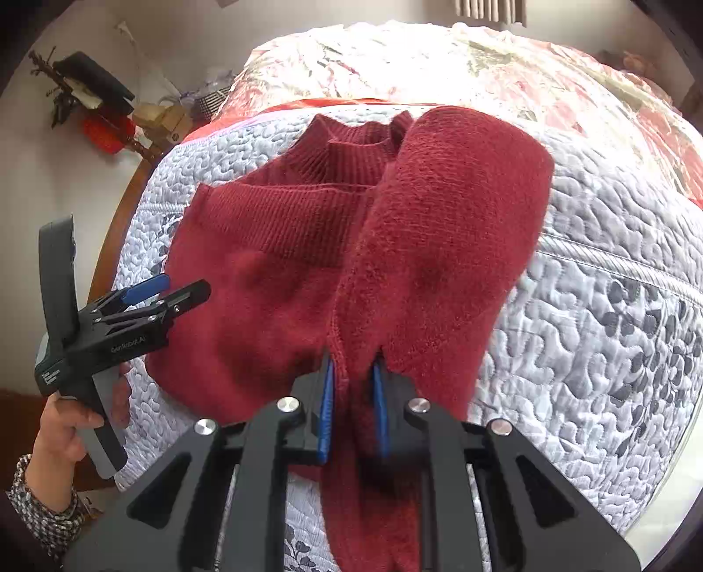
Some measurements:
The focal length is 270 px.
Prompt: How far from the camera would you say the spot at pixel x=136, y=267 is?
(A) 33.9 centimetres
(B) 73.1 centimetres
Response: (A) 33.9 centimetres

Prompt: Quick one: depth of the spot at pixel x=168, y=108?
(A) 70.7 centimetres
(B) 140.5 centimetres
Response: (B) 140.5 centimetres

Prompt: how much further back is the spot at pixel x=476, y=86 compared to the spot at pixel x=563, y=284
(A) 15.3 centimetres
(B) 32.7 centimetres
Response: (B) 32.7 centimetres

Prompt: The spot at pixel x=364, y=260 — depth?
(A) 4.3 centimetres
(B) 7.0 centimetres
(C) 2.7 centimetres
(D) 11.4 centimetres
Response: (D) 11.4 centimetres

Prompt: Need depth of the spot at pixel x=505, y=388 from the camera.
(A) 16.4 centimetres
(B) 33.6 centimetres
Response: (A) 16.4 centimetres

